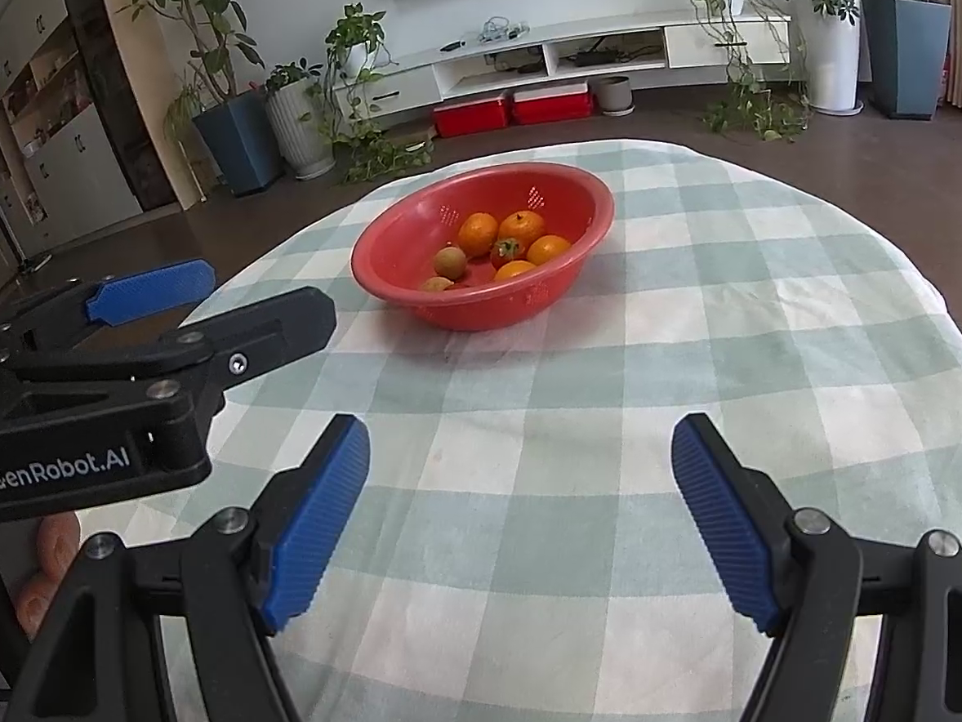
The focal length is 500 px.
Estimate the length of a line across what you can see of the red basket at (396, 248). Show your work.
Actual size ≈ 17.6 cm
Edges: (363, 286), (613, 211)
Size in the image = √((613 - 363)² + (286 - 211)²) = 261 px
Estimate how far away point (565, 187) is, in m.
0.400
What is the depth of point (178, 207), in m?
2.743
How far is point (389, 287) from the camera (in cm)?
31.3
